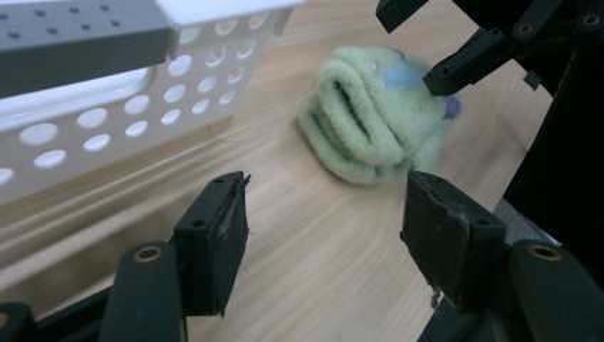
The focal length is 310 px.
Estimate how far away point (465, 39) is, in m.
0.383
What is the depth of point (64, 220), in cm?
11.5
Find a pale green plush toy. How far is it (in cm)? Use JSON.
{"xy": [376, 123], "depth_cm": 15.9}
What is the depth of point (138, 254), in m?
0.066
